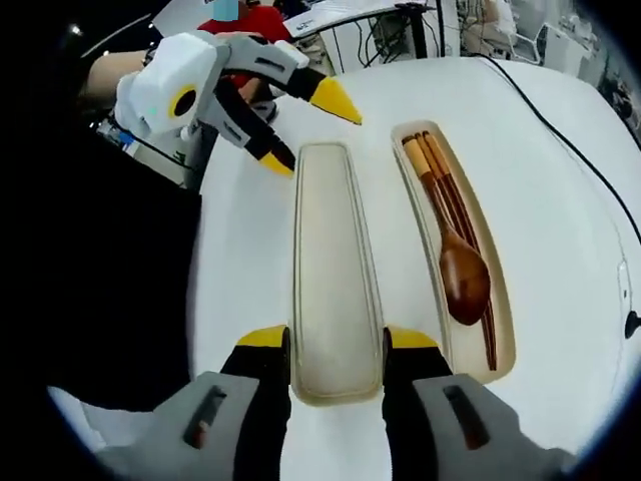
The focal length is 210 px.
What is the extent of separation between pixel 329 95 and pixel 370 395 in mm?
206

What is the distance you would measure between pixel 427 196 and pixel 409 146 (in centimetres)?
6.0

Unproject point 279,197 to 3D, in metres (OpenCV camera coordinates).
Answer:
(-0.058, -0.043, 0.233)

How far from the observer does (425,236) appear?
0.163 m

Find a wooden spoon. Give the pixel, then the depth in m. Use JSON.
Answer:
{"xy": [458, 256], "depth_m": 0.136}

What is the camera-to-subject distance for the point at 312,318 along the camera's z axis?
11.7cm

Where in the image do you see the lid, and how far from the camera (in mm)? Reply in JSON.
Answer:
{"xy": [334, 271], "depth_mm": 131}

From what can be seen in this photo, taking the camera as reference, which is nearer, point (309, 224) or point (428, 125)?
point (309, 224)

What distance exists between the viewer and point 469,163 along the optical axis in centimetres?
17.4

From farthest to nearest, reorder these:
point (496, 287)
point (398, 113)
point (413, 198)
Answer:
point (398, 113) > point (413, 198) > point (496, 287)

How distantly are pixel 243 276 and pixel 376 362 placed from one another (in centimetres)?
16.3

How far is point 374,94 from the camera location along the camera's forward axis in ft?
0.842

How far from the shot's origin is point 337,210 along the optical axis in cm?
15.0

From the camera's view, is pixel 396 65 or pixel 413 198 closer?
pixel 413 198

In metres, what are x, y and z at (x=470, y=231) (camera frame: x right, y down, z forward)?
(0.111, -0.003, 0.143)

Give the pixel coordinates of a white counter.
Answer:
(562, 129)

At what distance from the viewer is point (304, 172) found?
0.542 feet

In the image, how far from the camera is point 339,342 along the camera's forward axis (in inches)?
4.27

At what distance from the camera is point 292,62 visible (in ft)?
0.395

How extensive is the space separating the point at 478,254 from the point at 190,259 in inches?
13.31
